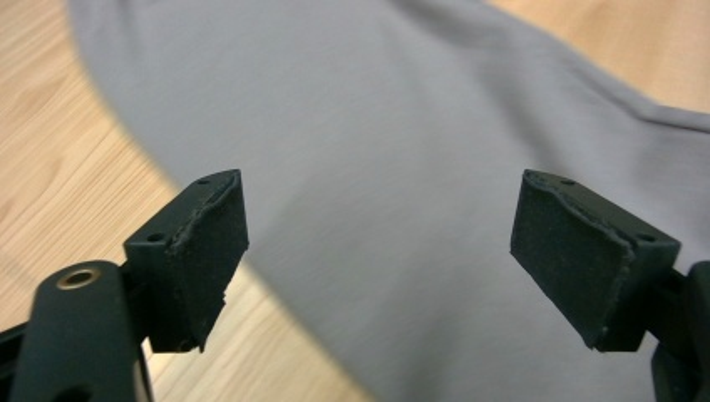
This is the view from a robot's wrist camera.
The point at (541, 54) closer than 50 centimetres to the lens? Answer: yes
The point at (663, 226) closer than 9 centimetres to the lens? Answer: no
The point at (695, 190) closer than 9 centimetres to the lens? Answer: no
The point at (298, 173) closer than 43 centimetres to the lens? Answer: yes
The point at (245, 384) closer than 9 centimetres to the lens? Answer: no
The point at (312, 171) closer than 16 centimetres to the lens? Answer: no
